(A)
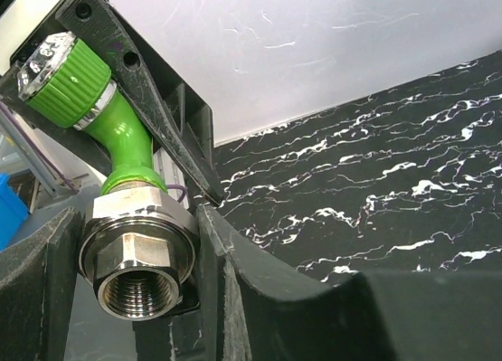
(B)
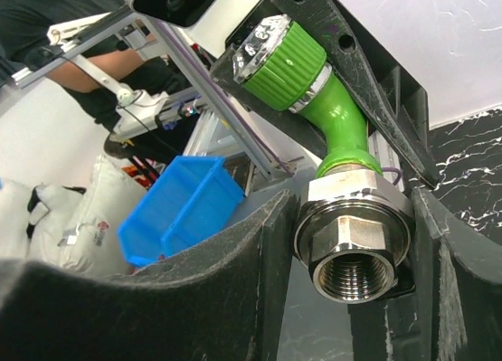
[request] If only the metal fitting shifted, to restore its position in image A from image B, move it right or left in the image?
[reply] left
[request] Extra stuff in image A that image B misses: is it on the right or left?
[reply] right
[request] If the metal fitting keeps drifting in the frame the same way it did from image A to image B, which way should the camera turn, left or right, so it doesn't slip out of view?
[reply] right
